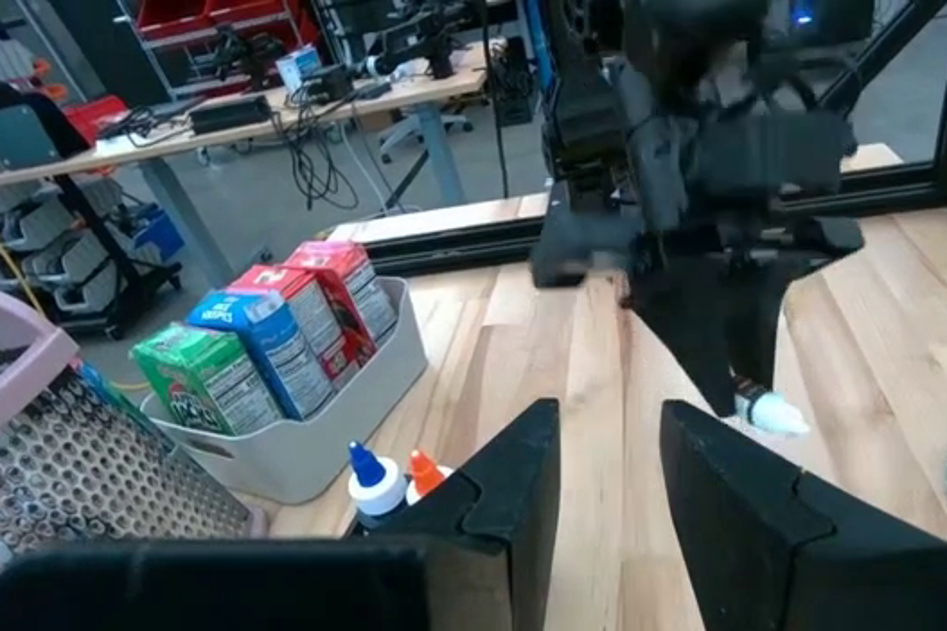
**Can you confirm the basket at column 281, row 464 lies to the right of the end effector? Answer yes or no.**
No.

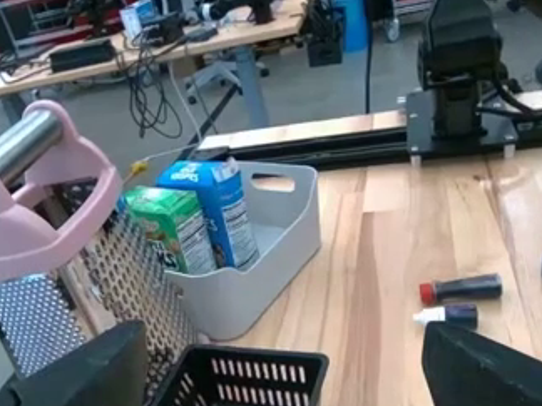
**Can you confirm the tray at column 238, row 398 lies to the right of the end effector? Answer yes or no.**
No.

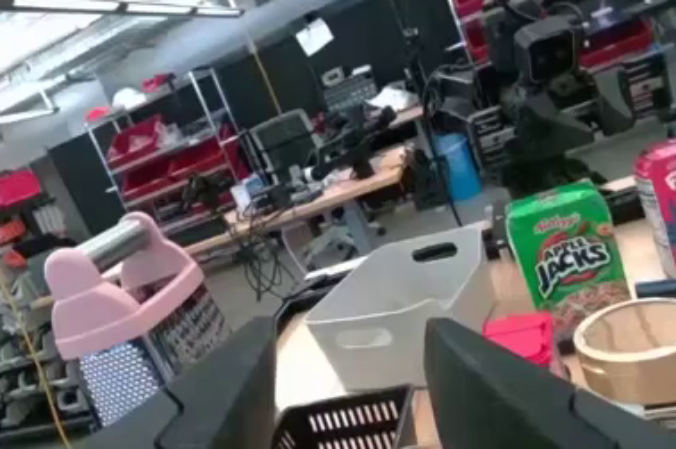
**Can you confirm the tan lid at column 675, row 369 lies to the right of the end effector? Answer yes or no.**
Yes.

